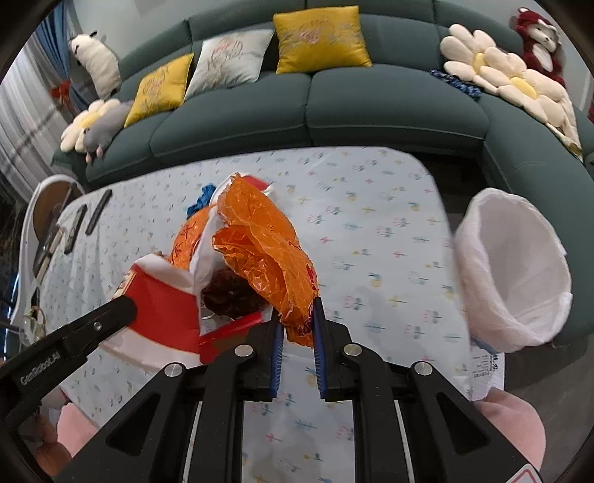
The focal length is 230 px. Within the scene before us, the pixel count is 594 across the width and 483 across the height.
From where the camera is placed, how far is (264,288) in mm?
108

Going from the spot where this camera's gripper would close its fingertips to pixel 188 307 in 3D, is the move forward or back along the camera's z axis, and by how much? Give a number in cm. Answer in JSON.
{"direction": "forward", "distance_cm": 3.6}

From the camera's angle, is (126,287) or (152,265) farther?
(152,265)

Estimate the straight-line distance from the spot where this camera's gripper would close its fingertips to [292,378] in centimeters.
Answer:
14.2

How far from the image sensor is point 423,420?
0.150 feet

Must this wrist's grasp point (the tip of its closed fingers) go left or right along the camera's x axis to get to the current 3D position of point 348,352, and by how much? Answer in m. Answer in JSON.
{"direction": "right", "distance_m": 0.017}

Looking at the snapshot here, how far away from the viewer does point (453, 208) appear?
0.818m

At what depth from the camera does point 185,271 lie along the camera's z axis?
0.560 ft

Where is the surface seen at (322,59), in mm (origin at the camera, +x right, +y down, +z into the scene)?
(106, -848, 762)

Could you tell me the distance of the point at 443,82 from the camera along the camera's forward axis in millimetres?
638

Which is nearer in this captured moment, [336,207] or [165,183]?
[336,207]

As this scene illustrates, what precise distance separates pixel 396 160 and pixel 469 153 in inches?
24.65

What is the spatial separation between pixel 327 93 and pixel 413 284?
0.728 meters

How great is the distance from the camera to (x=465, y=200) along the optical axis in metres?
0.828

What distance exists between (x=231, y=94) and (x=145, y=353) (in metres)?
1.005

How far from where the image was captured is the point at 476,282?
209 mm

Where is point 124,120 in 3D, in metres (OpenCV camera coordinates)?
(-1.041, -0.771, 0.915)

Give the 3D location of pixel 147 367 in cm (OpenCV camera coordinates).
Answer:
(-10.7, 8.3, 12.1)

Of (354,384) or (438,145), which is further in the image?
(438,145)

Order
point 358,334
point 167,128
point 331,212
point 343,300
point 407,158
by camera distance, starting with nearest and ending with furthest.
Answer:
point 358,334 < point 343,300 < point 331,212 < point 407,158 < point 167,128

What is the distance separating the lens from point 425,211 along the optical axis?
30.5 cm

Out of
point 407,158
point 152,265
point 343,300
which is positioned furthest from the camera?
point 407,158

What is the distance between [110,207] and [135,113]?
2.898 ft

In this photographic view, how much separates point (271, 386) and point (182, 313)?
12.4 cm

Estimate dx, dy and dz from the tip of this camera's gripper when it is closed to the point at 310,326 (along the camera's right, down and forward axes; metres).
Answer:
(0.004, 0.000, -0.023)

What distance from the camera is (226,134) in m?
0.758

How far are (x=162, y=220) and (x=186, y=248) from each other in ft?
0.567
